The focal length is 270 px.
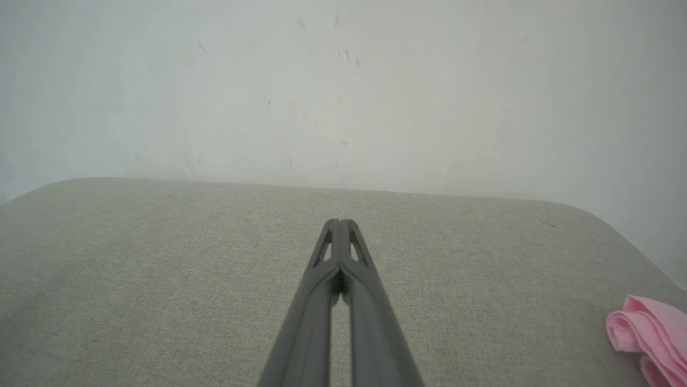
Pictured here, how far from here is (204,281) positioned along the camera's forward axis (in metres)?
0.268

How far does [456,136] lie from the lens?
1.671ft

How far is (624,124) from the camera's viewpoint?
447 millimetres

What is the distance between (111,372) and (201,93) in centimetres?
51.0

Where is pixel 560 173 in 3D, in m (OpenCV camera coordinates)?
(0.434, -0.039, 0.511)

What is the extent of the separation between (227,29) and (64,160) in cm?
65.6

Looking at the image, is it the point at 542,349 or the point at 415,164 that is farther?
the point at 415,164

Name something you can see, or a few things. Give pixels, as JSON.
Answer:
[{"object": "garment", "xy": [647, 335]}]

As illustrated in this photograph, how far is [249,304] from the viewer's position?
245 millimetres

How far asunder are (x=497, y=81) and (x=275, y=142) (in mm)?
442

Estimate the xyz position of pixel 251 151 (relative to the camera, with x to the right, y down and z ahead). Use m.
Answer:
(-0.203, -0.094, 0.603)

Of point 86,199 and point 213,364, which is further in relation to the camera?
point 86,199

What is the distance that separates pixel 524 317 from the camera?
0.772 feet

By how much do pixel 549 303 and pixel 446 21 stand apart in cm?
41.8

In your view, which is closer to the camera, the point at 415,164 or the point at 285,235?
the point at 285,235

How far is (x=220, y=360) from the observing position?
0.671 feet

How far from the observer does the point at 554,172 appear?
20.17 inches

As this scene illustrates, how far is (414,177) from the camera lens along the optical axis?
569 millimetres
